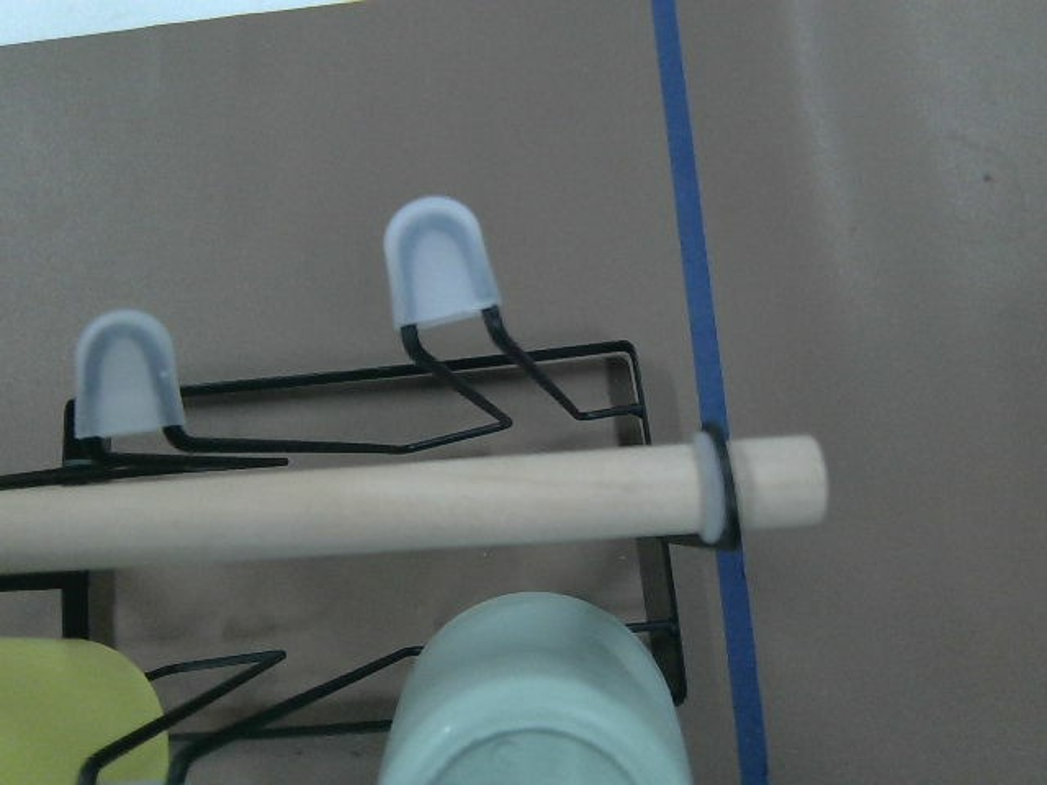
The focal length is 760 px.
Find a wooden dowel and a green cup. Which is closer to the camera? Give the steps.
Wooden dowel: at (408, 509), depth ≈ 11.5 cm
Green cup: at (534, 695), depth ≈ 13.8 cm
Depths: 11.5 < 13.8
Answer: wooden dowel
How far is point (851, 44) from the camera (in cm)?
31.9
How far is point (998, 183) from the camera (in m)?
0.302
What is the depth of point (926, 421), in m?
0.286
